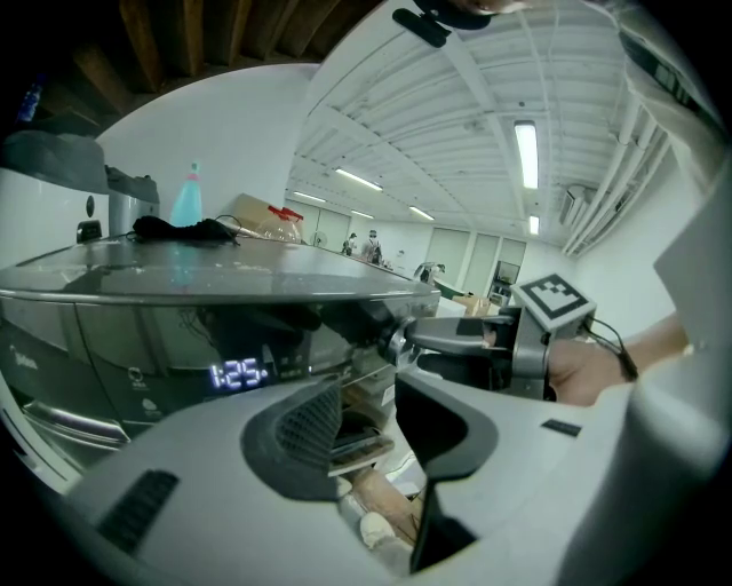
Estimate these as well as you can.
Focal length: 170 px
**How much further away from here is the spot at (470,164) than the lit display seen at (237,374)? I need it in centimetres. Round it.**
207

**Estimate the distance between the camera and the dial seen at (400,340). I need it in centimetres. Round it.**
18

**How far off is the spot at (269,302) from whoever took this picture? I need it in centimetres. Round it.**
10

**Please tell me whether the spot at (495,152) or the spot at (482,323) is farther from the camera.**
spot at (495,152)

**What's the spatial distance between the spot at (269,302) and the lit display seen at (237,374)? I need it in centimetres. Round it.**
5

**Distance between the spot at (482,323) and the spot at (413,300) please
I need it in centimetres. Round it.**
9

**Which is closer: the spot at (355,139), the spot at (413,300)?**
spot at (413,300)

